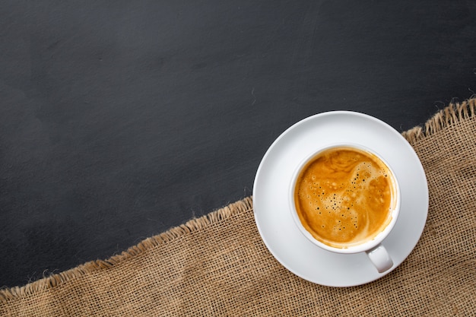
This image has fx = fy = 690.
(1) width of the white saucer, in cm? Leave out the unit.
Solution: 15.2
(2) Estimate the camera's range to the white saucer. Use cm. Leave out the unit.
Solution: 60.8
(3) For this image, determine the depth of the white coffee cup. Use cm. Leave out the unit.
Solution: 58.2
